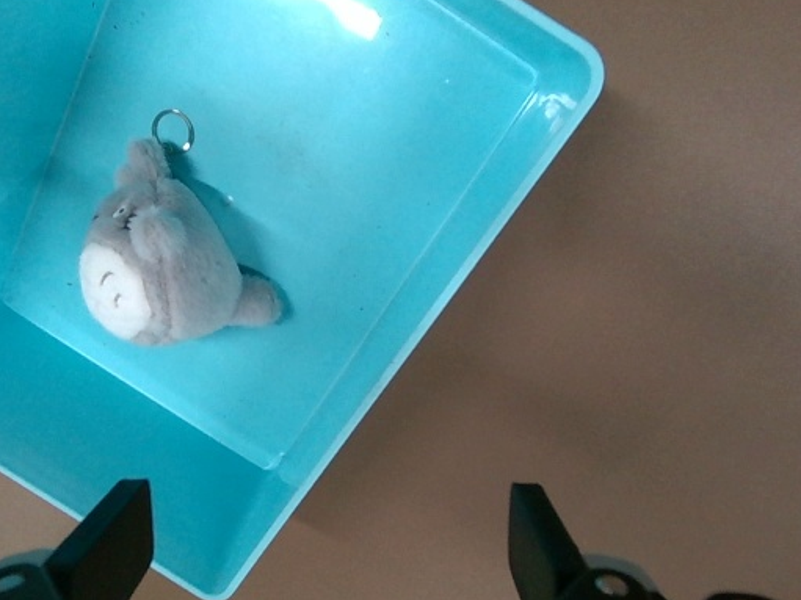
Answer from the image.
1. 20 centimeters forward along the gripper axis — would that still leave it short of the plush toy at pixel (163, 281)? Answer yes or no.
no
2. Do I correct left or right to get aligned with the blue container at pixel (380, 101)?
right
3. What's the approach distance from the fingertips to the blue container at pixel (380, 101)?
17.1 centimeters
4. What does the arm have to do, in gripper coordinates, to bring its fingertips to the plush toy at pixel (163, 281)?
9.0 centimeters to the left / 5.3 centimeters up / 13.7 centimeters forward
